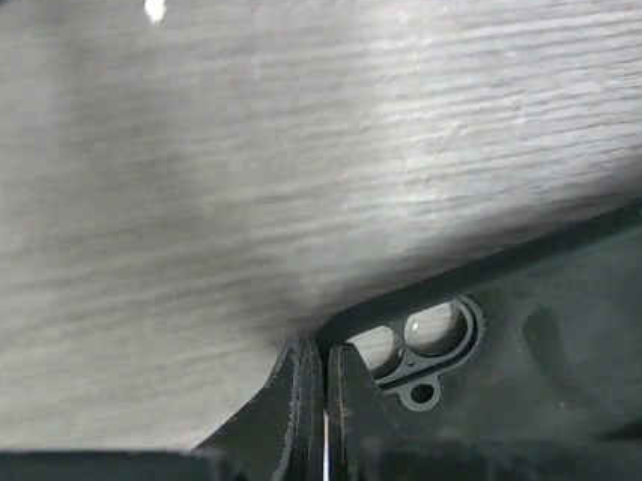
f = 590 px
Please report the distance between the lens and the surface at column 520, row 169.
around 14.3 centimeters
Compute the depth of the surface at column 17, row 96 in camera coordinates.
around 11.7 centimeters
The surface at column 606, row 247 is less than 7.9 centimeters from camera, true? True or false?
false
